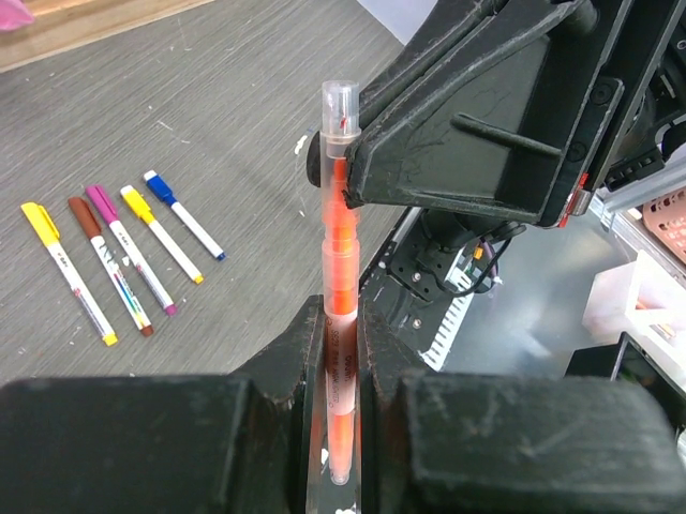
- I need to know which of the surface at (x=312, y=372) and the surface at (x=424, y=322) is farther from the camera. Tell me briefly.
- The surface at (x=424, y=322), I'd say.
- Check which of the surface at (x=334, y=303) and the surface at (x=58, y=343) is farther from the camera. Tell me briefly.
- It would be the surface at (x=58, y=343).
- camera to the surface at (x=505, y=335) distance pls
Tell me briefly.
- It's roughly 0.54 metres from the lens.
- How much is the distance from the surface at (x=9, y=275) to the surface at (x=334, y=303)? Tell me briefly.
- 0.35 metres
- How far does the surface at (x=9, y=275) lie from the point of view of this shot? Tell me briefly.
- 0.34 metres, roughly.
